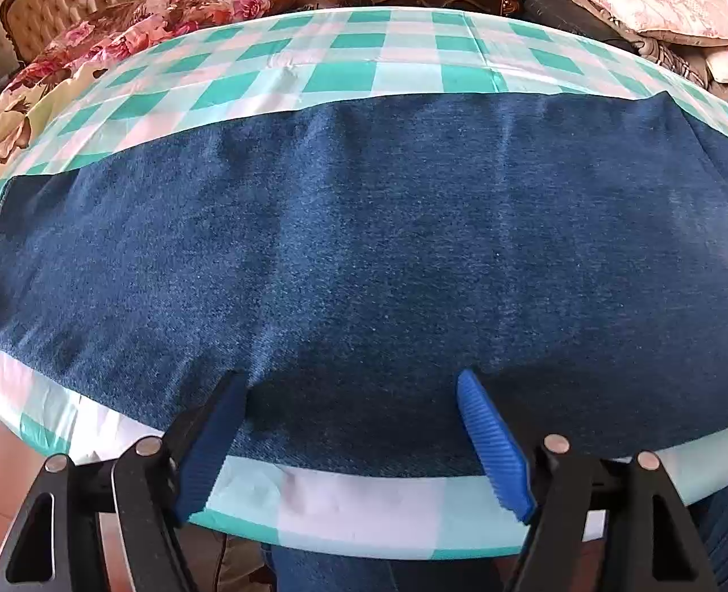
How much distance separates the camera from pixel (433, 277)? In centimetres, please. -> 14.4
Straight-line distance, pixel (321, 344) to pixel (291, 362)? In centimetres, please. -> 1.3
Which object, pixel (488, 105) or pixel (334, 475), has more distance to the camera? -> pixel (488, 105)
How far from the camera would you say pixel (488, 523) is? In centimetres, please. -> 10.3
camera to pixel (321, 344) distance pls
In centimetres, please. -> 13.2
